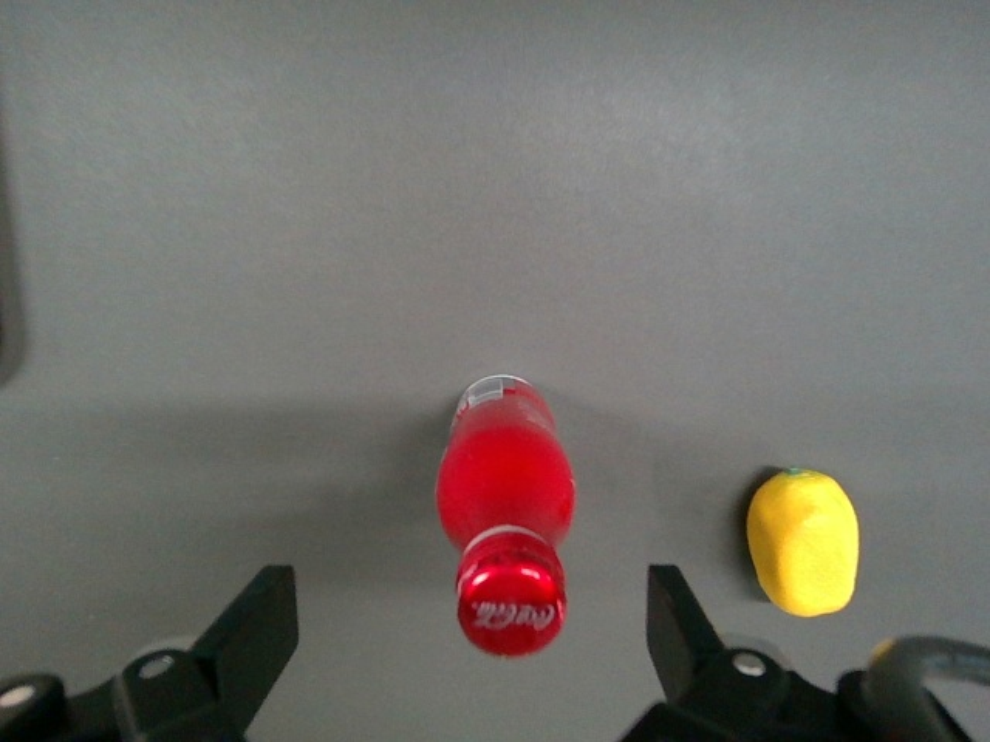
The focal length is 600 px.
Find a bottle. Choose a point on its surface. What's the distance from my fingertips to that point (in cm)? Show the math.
Where the fingertips would meet: pixel (464, 576), depth: about 15.5 cm
Bottle: pixel (506, 479), depth: about 18.8 cm
Forward = object depth - fingertip depth = 18.8 - 15.5 = 3.3 cm
Right of the fingertips: about 1.1 cm
Down from the fingertips: about -1.9 cm
Straight-line distance = sqrt(forward^2 + right^2 + down^2) = sqrt(3.3^2 + 1.1^2 + (-1.9)^2) = 4.0 cm
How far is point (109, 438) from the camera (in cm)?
32.0
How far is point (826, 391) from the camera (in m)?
0.33
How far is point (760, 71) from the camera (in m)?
0.30
